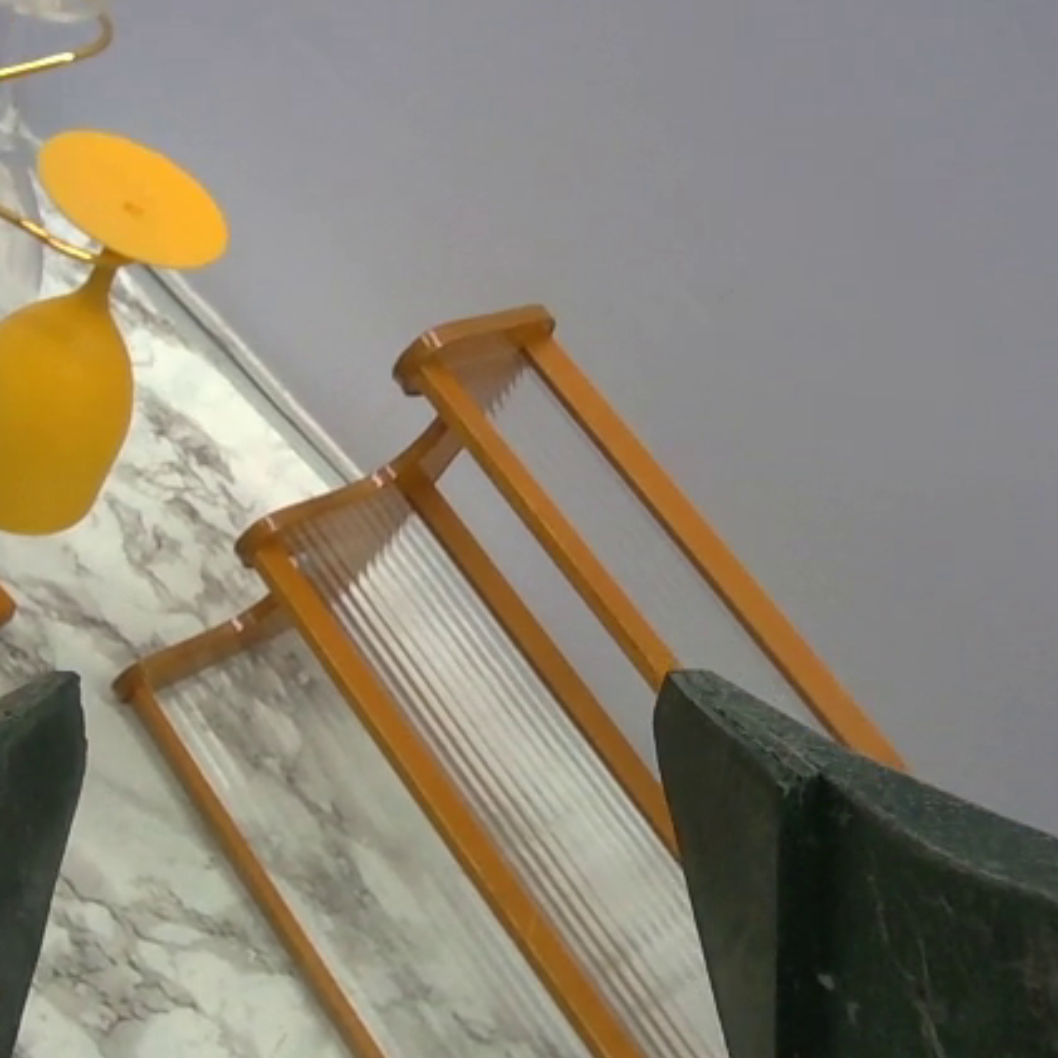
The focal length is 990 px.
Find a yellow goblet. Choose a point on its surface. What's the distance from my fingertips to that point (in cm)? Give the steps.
Where the fingertips would meet: at (371, 686), depth ≈ 14.9 cm
Yellow goblet: at (36, 420), depth ≈ 42.2 cm
Ahead = object depth - fingertip depth = 42.2 - 14.9 = 27.3 cm
Right of the fingertips ≈ -15.6 cm
Down from the fingertips ≈ -8.0 cm
Distance = √(ahead² + right² + down²) = √(27.3² + (-15.6)² + (-8.0)²) = 32.4 cm
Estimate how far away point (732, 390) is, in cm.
62.7
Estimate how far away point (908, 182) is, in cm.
52.3
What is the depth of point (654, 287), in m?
0.628
